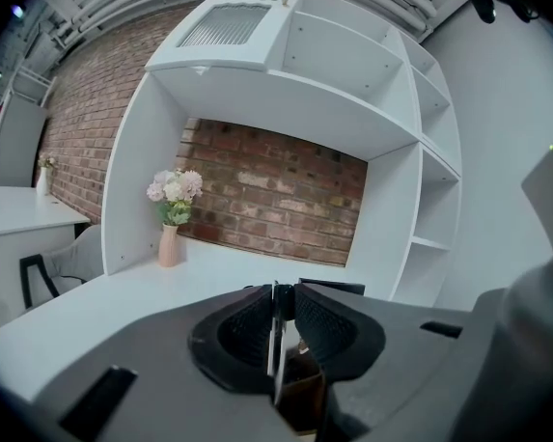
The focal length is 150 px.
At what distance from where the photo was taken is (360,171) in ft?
1.84

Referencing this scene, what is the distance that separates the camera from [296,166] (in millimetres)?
538

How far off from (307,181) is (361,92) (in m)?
0.48

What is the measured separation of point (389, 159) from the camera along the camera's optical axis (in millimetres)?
365

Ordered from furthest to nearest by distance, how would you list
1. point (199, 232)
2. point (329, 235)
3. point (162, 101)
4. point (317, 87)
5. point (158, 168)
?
1. point (329, 235)
2. point (199, 232)
3. point (158, 168)
4. point (162, 101)
5. point (317, 87)

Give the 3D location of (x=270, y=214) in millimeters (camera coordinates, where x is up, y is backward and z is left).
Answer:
(24, -551, 22)

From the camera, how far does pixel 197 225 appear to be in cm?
53.4

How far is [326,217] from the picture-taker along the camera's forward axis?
571 mm

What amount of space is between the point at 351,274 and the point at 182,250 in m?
0.59

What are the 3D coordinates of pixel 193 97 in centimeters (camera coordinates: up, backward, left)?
(34.6, -30.3, 23.9)

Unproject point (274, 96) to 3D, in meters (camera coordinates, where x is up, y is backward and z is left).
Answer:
(0.291, -0.274, 0.006)

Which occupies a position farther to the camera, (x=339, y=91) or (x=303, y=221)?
(x=303, y=221)

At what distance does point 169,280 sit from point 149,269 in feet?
0.26

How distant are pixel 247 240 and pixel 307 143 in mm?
454

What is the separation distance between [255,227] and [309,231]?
0.21 m

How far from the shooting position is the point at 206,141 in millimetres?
498

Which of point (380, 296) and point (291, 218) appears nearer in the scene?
point (380, 296)

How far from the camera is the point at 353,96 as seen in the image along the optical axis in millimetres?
225

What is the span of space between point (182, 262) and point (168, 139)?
0.40 metres

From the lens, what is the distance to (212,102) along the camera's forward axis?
1.075 feet

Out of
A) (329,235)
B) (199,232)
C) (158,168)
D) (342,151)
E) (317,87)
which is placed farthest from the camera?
(329,235)

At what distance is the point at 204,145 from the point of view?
50.0cm

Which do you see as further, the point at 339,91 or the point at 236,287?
the point at 236,287
